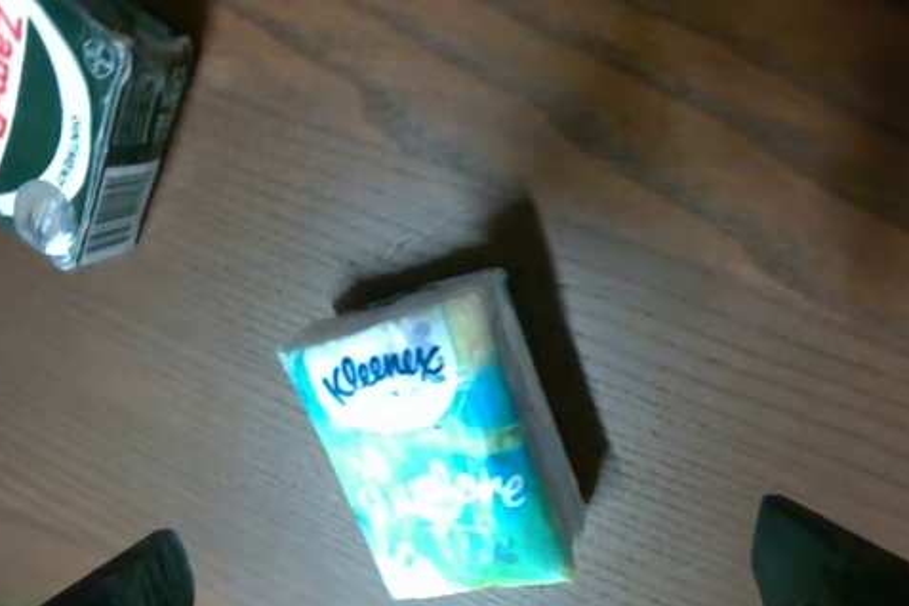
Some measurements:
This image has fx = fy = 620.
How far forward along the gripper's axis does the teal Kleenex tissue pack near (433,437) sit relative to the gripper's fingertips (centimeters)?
Ignoring sideways offset, the teal Kleenex tissue pack near (433,437) is ahead of the fingertips along the gripper's axis by 4.2 cm.
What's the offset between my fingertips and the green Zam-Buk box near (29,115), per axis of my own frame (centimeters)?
I can touch the green Zam-Buk box near (29,115) with my fingertips by moving 9.9 cm to the left, 6.0 cm up and 7.9 cm forward.
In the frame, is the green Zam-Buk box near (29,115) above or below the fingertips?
The green Zam-Buk box near (29,115) appears above the fingertips in the frame.
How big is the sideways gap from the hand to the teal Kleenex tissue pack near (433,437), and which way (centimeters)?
The lateral shift required before the jaws line up with the teal Kleenex tissue pack near (433,437) is 0.4 cm to the left.
